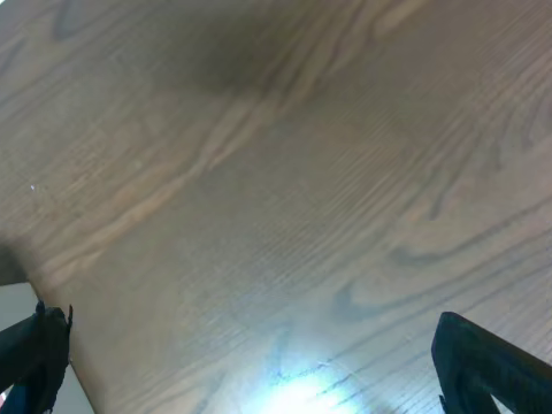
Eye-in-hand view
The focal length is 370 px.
Operator: If you stretched a string from the spot at pixel [170, 288] straight to the spot at pixel [258, 231], how long would it be (inches)?
Robot: 4.4 inches
Operator: depth from camera for the spot at pixel [193, 353]
I need it in inches.
Robot: 15.1 inches
Operator: Is the spot at pixel [58, 171] nearer to the camera than the spot at pixel [20, 381], or the other way round?
Robot: the spot at pixel [20, 381]
Operator: Tell me how far into the scene the spot at pixel [191, 166] sits, measured from the camera. I need it in inches.
Robot: 15.8 inches
Operator: How far away from the viewer does the spot at pixel [513, 359] sit (inches)?
Robot: 2.8 inches
Operator: Quick one: depth of the spot at pixel [258, 231] (inches)?
Robot: 15.3 inches
Operator: Please report the distance between the lens and the spot at pixel [170, 288]. I need it in inches.
Robot: 15.4 inches
